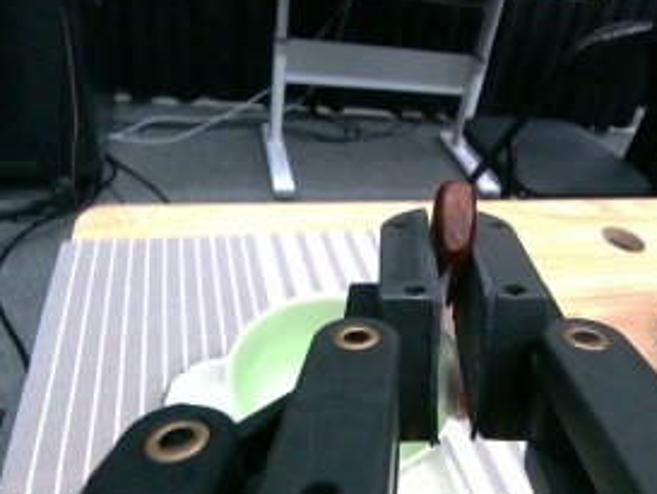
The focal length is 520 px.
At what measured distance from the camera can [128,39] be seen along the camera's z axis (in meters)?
1.951

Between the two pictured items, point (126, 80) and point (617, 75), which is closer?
point (617, 75)

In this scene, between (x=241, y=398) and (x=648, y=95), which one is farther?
(x=648, y=95)

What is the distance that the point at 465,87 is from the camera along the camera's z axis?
76.90 inches

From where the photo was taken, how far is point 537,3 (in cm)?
203.8

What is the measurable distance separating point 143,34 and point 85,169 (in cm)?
68.8

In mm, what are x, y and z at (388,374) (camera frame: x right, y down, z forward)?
(7, 15, 63)

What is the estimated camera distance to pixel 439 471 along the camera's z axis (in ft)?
0.977

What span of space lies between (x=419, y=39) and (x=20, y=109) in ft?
4.556

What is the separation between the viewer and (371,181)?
6.078 feet

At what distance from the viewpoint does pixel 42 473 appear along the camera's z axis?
0.958 feet

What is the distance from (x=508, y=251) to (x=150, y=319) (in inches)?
13.44

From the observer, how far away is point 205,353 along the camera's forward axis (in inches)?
14.43

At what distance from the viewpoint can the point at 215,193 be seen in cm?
167.4

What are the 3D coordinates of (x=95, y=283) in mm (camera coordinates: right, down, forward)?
(-171, 27, 412)

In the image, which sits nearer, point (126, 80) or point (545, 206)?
point (545, 206)

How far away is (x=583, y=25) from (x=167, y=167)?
180.7cm
